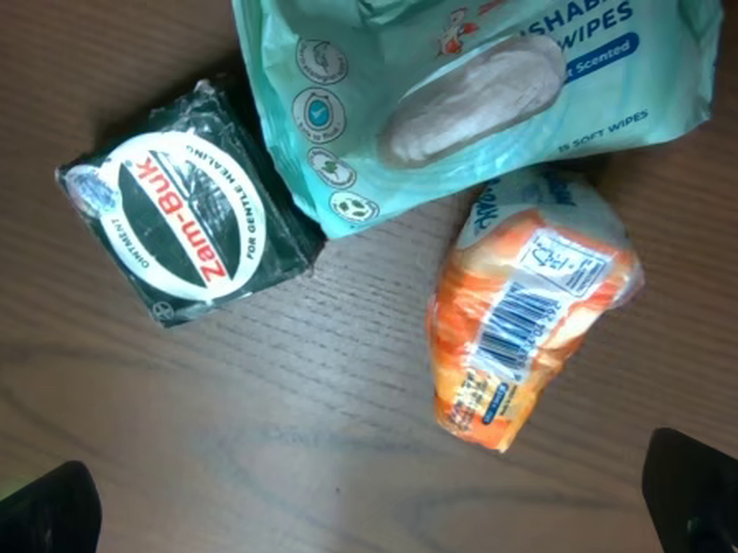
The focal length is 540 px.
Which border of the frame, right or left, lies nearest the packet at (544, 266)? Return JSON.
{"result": "right"}

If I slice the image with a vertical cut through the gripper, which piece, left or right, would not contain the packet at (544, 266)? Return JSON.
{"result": "left"}

